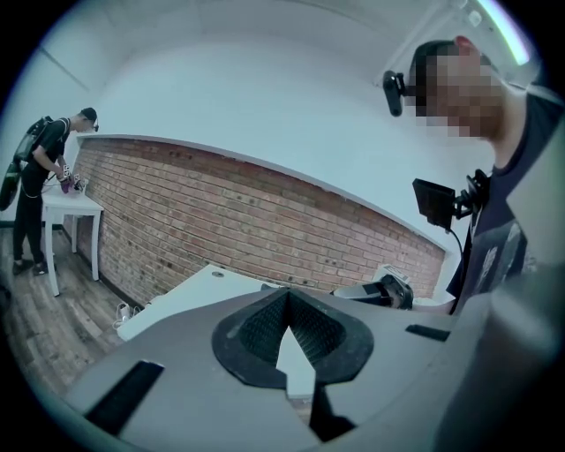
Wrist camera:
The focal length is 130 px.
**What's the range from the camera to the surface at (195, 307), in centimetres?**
34.1

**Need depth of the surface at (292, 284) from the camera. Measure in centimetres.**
84.0

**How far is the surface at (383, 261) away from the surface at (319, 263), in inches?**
23.8

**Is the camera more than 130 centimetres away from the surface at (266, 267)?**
No

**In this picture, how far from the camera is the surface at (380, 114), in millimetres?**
819

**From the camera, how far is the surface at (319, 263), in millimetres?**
867

